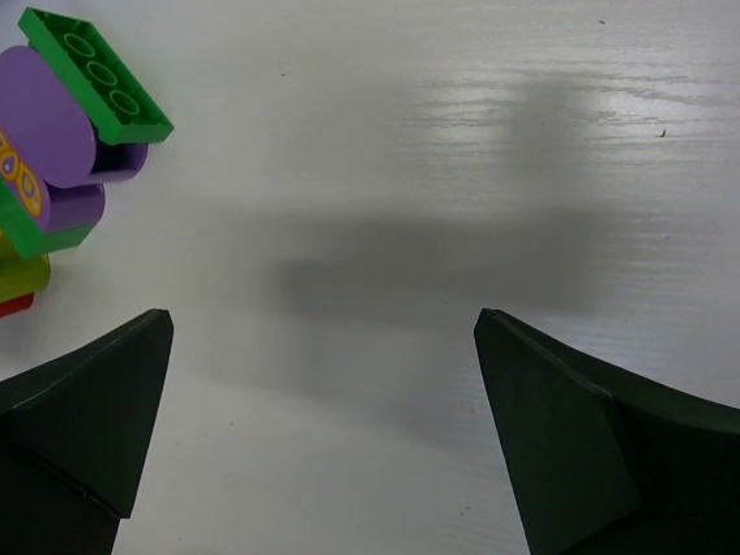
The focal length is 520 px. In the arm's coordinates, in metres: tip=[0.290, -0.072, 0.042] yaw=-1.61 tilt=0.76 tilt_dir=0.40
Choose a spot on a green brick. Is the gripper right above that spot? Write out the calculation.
Green brick: at (89, 68)
Spot straight below the gripper: (379, 277)
Offset right in the image ≈ -0.117 m
Offset up in the image ≈ 0.082 m
Image right, in the arm's axes = (cos(yaw), sin(yaw)) = (cos(-1.61), sin(-1.61)) = (-0.039, -0.999)
Image up, in the arm's axes = (-sin(yaw), cos(yaw)) = (0.999, -0.039)
Move = offset right × image right + offset up × image up = -0.117 × (-0.039, -0.999) + 0.082 × (0.999, -0.039) = (0.086, 0.114) m
Goal = tip + move = (0.290, -0.072) + (0.086, 0.114) = (0.376, 0.042) m
Length of the move = √(0.086² + 0.114²) = 0.143 m
Lined up (within 0.02 m)? 0.143 ≥ 0.02, so no
